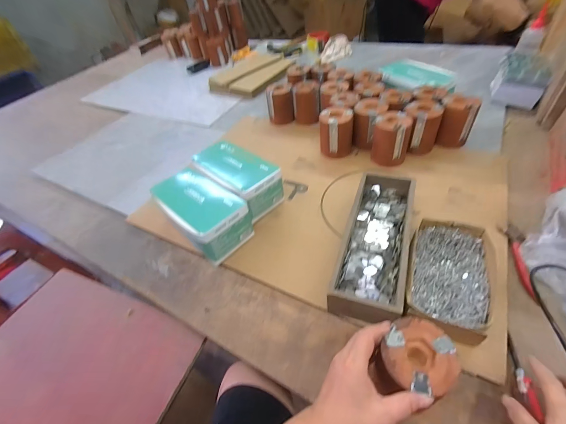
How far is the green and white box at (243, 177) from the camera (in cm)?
61.5
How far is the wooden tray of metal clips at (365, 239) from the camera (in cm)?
48.3
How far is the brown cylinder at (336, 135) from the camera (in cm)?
68.9
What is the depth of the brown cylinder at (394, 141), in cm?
64.1
